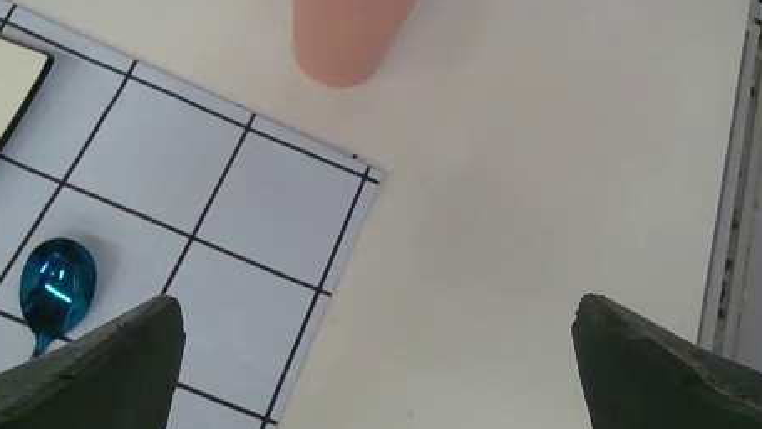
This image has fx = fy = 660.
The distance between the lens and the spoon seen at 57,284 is 13.5 in.
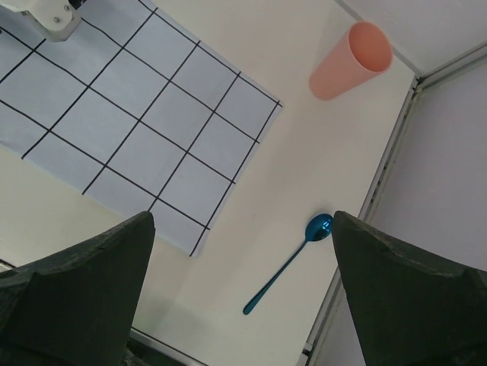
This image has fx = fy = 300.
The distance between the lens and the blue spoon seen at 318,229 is 19.2 in.
